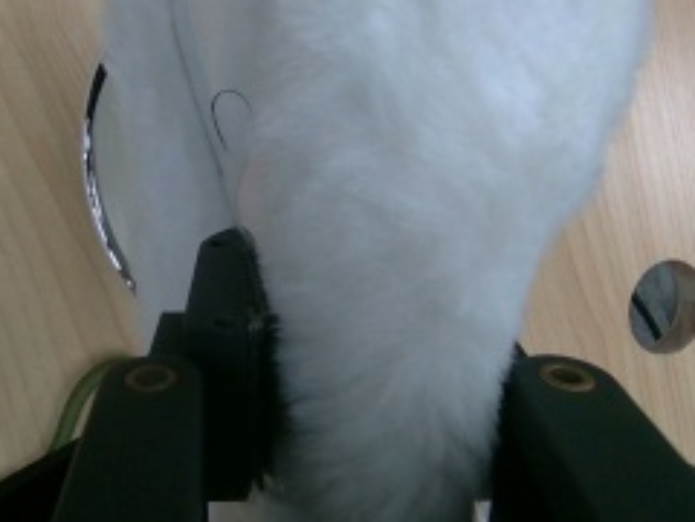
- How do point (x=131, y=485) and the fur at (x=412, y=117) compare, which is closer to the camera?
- Point (x=131, y=485)
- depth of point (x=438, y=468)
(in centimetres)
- About 7.6cm
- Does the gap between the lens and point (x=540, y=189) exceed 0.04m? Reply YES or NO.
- YES
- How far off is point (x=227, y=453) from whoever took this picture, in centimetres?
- About 7.9cm
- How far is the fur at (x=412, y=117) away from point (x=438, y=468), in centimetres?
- About 4.2cm
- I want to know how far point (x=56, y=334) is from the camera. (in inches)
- About 9.3in
